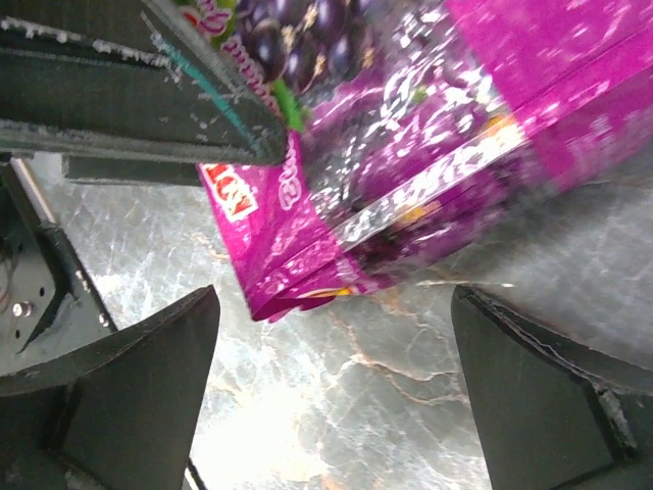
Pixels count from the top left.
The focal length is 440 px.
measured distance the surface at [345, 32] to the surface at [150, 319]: 3 inches
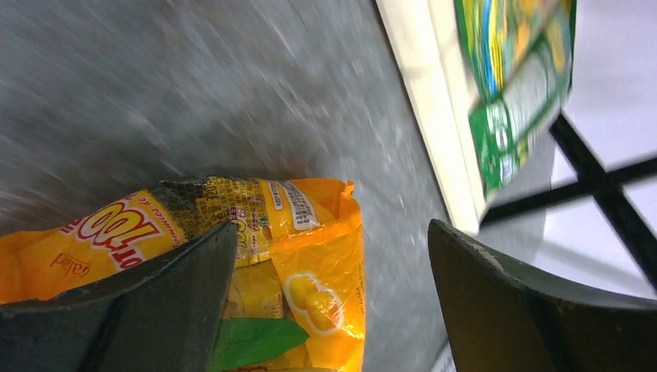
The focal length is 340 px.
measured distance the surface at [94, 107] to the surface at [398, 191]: 9 inches
